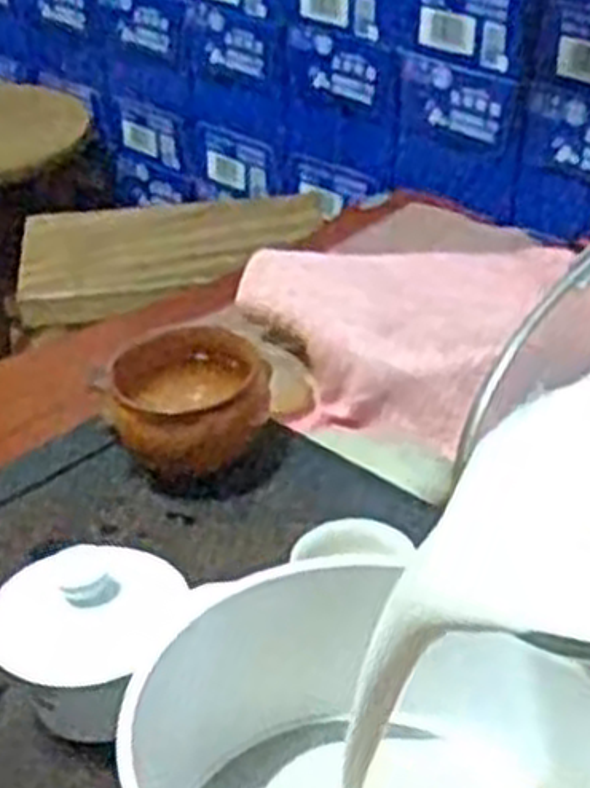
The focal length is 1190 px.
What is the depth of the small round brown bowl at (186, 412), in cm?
69.3
